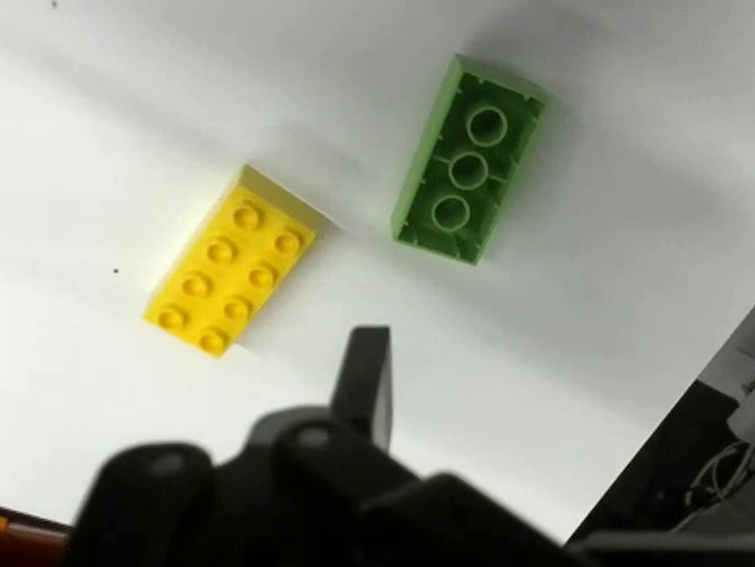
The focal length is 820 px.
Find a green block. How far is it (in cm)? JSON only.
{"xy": [487, 106], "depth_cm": 26.3}
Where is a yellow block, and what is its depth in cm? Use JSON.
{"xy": [250, 243], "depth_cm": 28.2}
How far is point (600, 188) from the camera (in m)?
0.308
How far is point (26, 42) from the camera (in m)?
0.259
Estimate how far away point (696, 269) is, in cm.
33.0
